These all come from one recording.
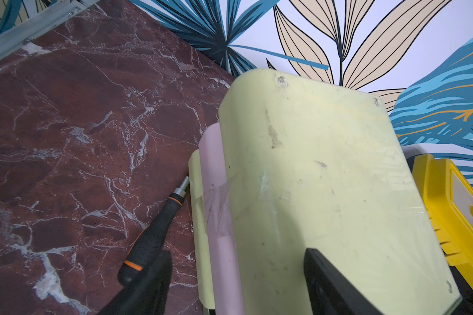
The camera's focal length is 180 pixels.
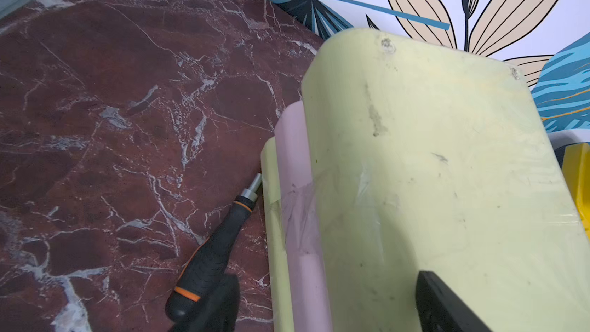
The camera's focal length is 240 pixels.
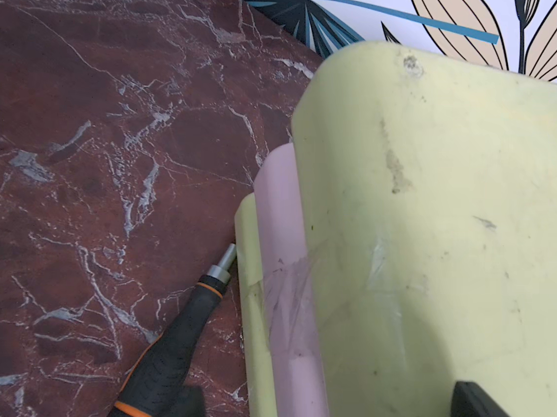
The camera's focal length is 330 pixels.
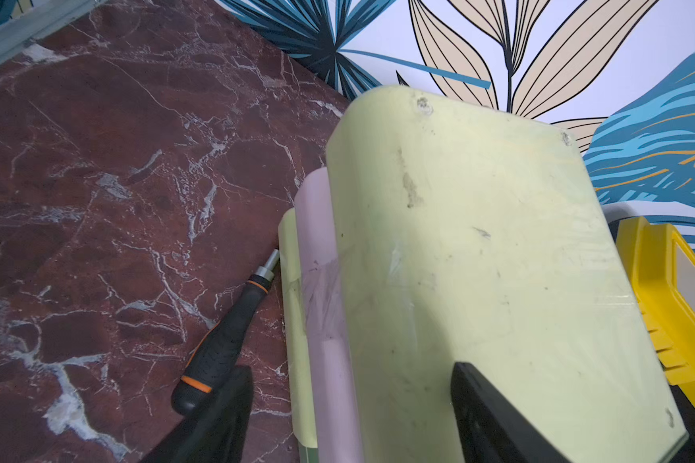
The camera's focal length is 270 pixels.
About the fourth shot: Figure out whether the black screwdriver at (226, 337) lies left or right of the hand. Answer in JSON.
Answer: {"result": "left"}
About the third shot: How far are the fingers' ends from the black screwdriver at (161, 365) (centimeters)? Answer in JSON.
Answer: {"result_cm": 19.1}
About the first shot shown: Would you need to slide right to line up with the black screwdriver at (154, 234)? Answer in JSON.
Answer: {"result": false}
